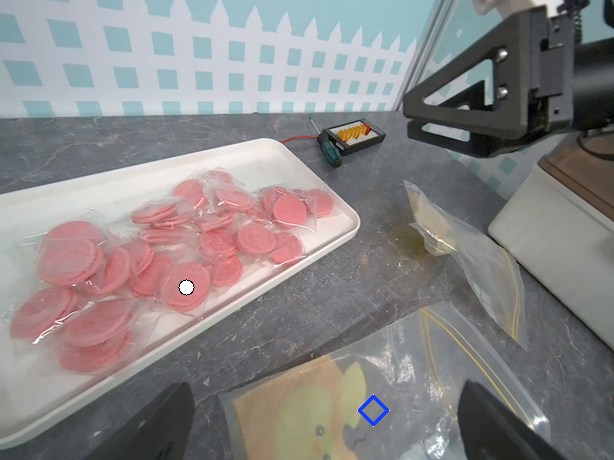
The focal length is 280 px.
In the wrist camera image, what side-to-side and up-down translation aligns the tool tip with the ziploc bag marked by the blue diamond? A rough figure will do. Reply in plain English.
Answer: 0.05 m to the right and 0.16 m down in the tool frame.
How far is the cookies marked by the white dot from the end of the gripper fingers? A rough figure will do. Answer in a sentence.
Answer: The fingertips are 0.21 m from the cookies marked by the white dot.
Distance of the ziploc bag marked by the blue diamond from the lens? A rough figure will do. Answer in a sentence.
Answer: I'd estimate 0.26 m.
